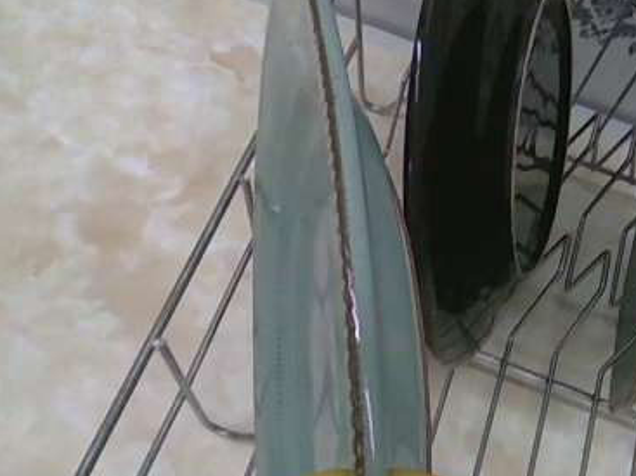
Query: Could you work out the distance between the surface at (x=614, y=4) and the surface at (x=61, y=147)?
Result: approx. 14.0 inches
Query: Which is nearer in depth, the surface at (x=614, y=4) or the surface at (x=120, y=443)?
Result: the surface at (x=120, y=443)
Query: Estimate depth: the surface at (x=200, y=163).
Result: approx. 16.7 inches
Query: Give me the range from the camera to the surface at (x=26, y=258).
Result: approx. 15.1 inches
